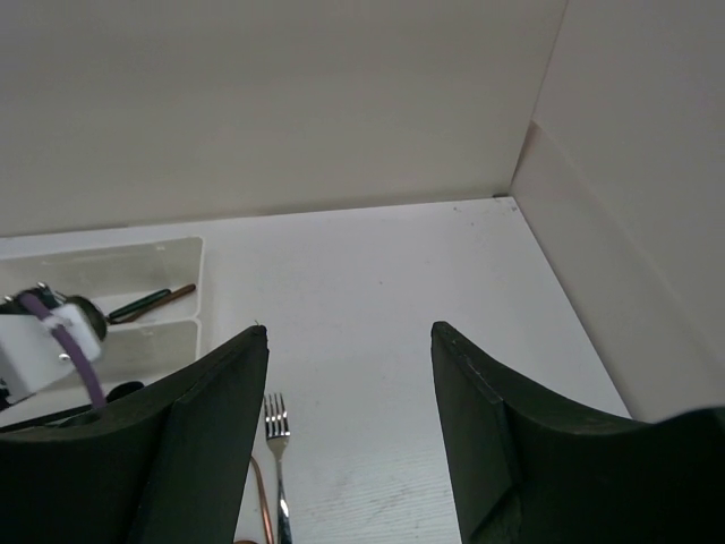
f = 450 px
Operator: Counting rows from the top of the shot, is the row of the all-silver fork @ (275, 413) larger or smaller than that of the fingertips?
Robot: larger
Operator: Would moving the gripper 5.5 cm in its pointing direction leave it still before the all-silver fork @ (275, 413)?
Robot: yes
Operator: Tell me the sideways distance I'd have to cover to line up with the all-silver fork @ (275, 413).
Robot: 9.8 cm to the left
